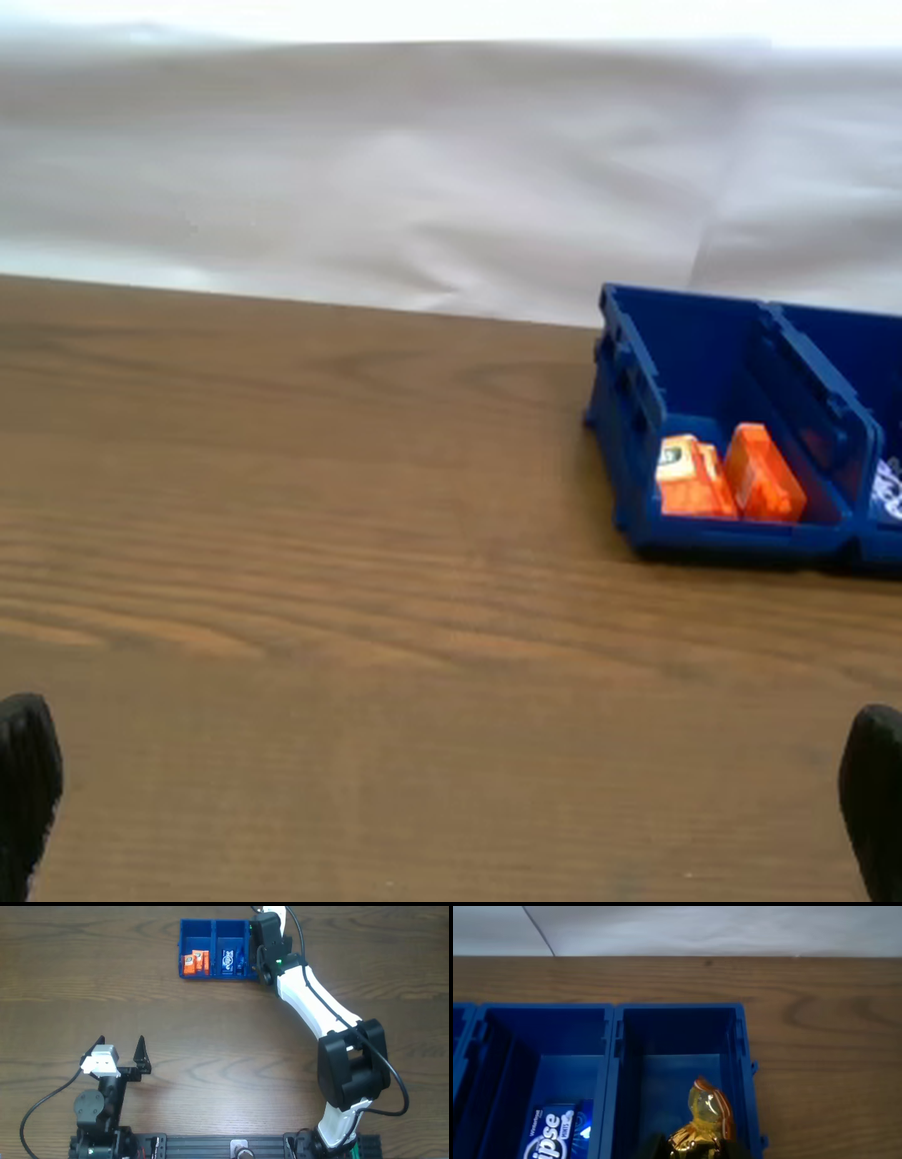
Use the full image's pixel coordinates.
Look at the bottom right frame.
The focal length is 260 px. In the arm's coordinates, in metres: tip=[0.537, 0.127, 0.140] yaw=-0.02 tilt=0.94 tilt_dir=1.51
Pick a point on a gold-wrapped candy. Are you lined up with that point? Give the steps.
Gold-wrapped candy: pixel (705, 1116)
Where the gripper would land if lowered vertically: (698, 1133)
Gap right in the image ≈ 0.002 m
Gap up in the image ≈ 0.005 m
Image right, in the arm's axes = (cos(yaw), sin(yaw)) = (cos(-0.02), sin(-0.02)) = (1.000, -0.020)
Image up, in the arm's axes = (-sin(yaw), cos(yaw)) = (0.020, 1.000)
Move = gap right * image right + gap up * image up = 0.002 * (1.000, -0.020) + 0.005 * (0.020, 1.000) = (0.002, 0.005) m
Goal = tip + move = (0.537, 0.127) + (0.002, 0.005) = (0.539, 0.132) m
Distance to move = sqrt(0.002^2 + 0.005^2) = 0.005 m
Lined up (within 0.02 m)? 0.005 < 0.02, so yes
